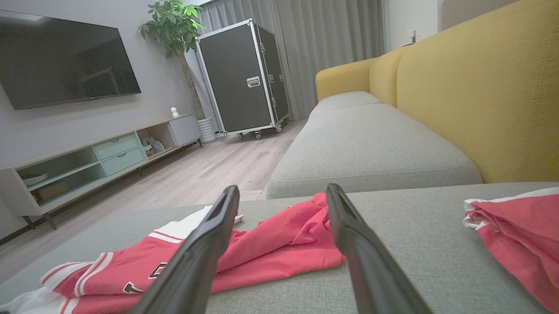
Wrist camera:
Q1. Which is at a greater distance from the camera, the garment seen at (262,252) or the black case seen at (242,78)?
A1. The black case

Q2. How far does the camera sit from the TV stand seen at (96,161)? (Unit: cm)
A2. Approximately 180.6 centimeters

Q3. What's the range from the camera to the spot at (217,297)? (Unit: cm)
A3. Approximately 23.8 centimeters

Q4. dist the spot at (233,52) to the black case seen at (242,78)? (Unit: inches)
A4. Approximately 11.0 inches

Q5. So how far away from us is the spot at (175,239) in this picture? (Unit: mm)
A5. Approximately 353 millimeters

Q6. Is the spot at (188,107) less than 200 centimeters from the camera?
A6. No

